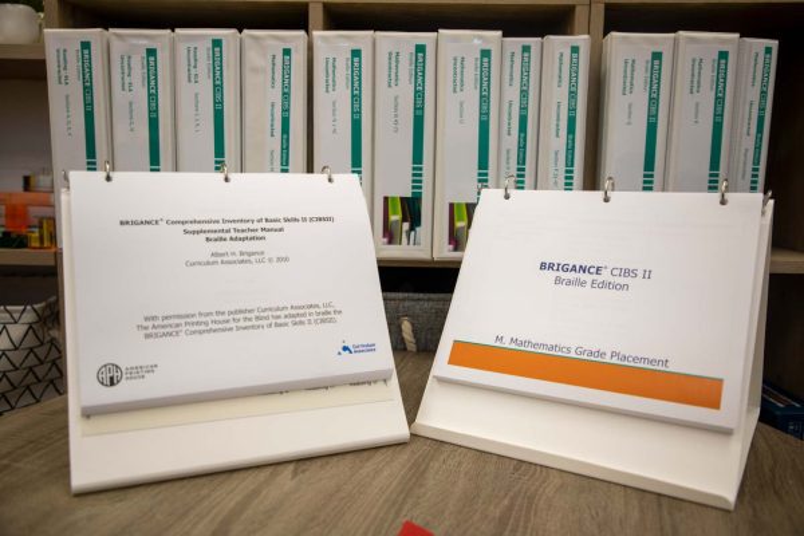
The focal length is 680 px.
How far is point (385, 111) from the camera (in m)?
0.94
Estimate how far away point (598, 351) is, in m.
0.63
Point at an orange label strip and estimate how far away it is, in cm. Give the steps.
Pixel: (590, 373)
Edge pixels: (450, 351), (718, 394)
Size in the image = √((718 − 450)² + (394 − 351)²) = 271 px
Actual size ≈ 25.2 cm
Depth = focal length × actual size ÷ size in the image = 680 × 25.2 ÷ 271 = 63.2 cm
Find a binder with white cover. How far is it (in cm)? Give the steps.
Pixel: (567, 338)
Edge pixels: (438, 349), (763, 330)
Size in the image = √((763 − 438)² + (349 − 330)²) = 326 px
Actual size ≈ 30.7 cm
Depth = focal length × actual size ÷ size in the image = 680 × 30.7 ÷ 326 = 64.0 cm
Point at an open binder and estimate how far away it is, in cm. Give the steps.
Pixel: (610, 429)
Edge pixels: (414, 432), (757, 410)
Size in the image = √((757 − 414)² + (432 − 410)²) = 344 px
Actual size ≈ 31.1 cm
Depth = focal length × actual size ÷ size in the image = 680 × 31.1 ÷ 344 = 61.5 cm
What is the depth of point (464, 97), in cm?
92.7
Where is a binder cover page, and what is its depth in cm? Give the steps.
Pixel: (223, 288)
Edge pixels: (75, 288), (378, 286)
Size in the image = √((378 − 75)² + (288 − 286)²) = 303 px
Actual size ≈ 28.7 cm
Depth = focal length × actual size ÷ size in the image = 680 × 28.7 ÷ 303 = 64.4 cm
